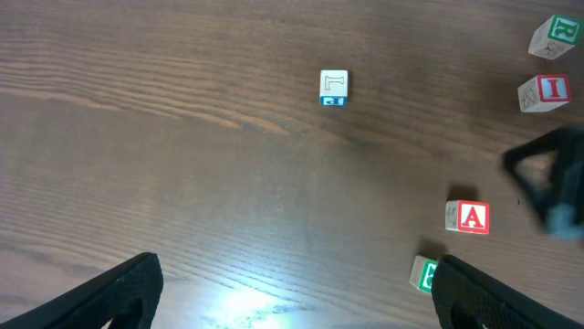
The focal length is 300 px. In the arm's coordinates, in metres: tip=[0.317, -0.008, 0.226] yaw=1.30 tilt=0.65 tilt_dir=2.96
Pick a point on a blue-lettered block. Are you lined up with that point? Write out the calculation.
Blue-lettered block: at (333, 77)
Going straight down, the gripper lands at: (307, 235)
Gap right in the image ~ 0.030 m
Gap up in the image ~ 0.170 m
Image right, in the arm's axes = (cos(yaw), sin(yaw)) = (cos(1.30), sin(1.30)) = (0.267, 0.964)
Image up, in the arm's axes = (-sin(yaw), cos(yaw)) = (-0.964, 0.267)
Move = gap right * image right + gap up * image up = 0.030 * (0.267, 0.964) + 0.170 * (-0.964, 0.267) = (-0.156, 0.074) m
Target = tip + move = (0.317, -0.008) + (-0.156, 0.074) = (0.161, 0.066) m
Distance to move = sqrt((-0.156)**2 + 0.074**2) = 0.173 m
Lined up (within 0.02 m)? 0.173 >= 0.02, so no
